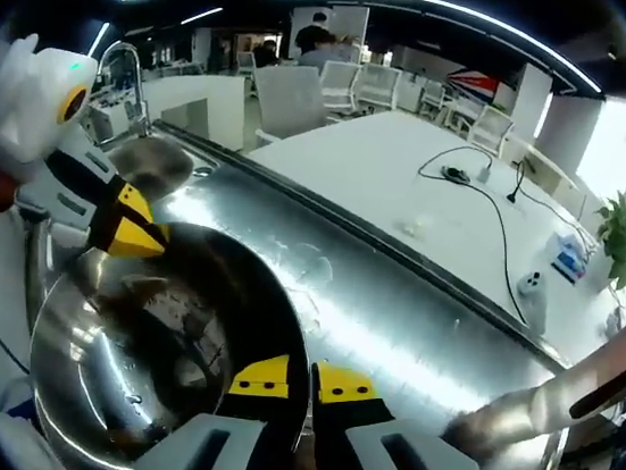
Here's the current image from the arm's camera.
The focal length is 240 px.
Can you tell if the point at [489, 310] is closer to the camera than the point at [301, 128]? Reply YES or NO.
YES
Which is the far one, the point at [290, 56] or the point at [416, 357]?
the point at [290, 56]
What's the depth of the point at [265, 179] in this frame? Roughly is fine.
369 millimetres
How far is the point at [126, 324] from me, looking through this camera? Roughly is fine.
144 millimetres
